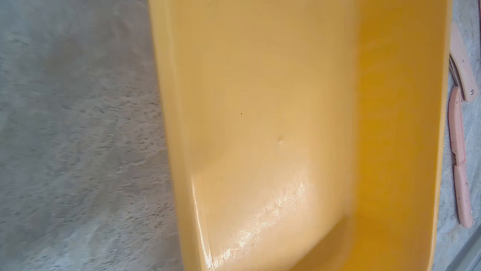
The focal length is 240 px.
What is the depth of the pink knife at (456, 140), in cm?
28.6
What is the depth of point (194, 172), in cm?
14.5
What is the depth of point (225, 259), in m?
0.161
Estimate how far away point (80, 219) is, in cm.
12.3
